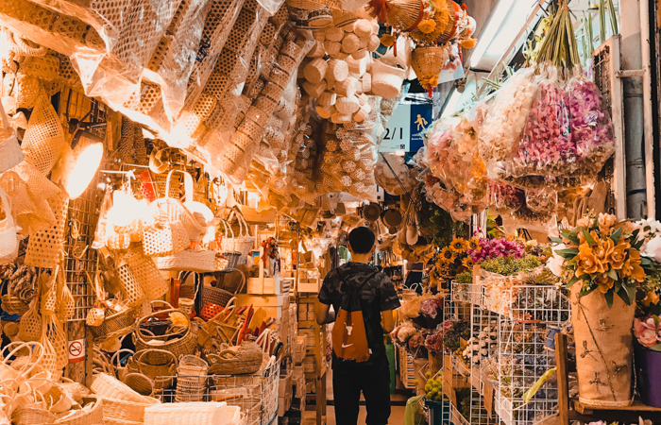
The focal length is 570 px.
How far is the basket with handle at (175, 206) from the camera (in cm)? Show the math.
Opposite edges: (166, 187), (213, 218)
Actual size: about 26.8 cm
Apparent size = sqrt((213 - 166)^2 + (218 - 187)^2) = 56 px
Depth = focal length * actual size / apparent size = 570 * 26.8 / 56 = 272.8 cm
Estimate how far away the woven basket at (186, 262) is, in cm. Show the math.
Opposite edges: (156, 258), (214, 261)
Actual size: about 29.7 cm
Apparent size = sqrt((214 - 156)^2 + (261 - 258)^2) = 58 px
Depth = focal length * actual size / apparent size = 570 * 29.7 / 58 = 291.9 cm
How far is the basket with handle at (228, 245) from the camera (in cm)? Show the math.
Opposite edges: (228, 222), (222, 271)
Actual size: about 35.0 cm
Apparent size = sqrt((228 - 222)^2 + (271 - 222)^2) = 49 px
Depth = focal length * actual size / apparent size = 570 * 35.0 / 49 = 407.1 cm
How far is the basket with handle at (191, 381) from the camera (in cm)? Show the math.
Opposite edges: (192, 354), (188, 401)
Actual size: about 23.9 cm
Apparent size = sqrt((192 - 188)^2 + (401 - 354)^2) = 47 px
Depth = focal length * actual size / apparent size = 570 * 23.9 / 47 = 289.9 cm
